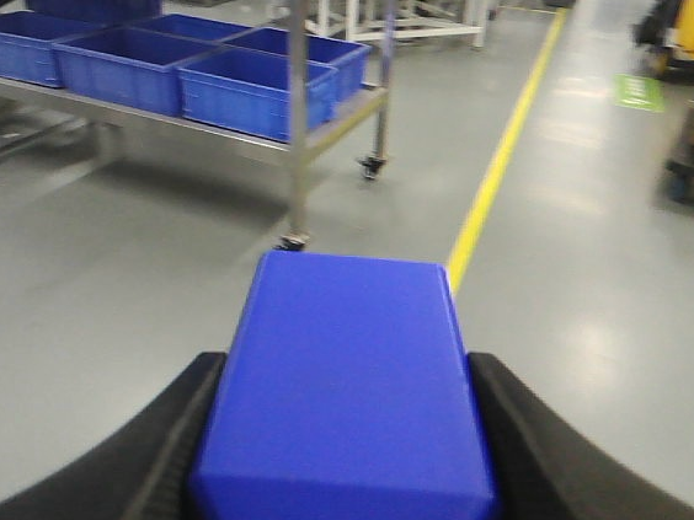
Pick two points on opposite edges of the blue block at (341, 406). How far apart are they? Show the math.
Actual size ≈ 4.3 cm
Edge pixels: (214, 406), (474, 406)
Size in pixels = 474 - 214 = 260 px
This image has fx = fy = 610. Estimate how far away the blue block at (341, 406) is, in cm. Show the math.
Distance = focal length × actual size / size in pixels = 610 × 4.3 / 260 = 10.1 cm
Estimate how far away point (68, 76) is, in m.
2.002
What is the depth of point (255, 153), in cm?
179.7
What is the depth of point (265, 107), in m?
1.797
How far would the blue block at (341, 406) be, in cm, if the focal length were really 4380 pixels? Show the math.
Distance = focal length × actual size / size in pixels = 4380 × 4.3 / 260 = 72.4 cm
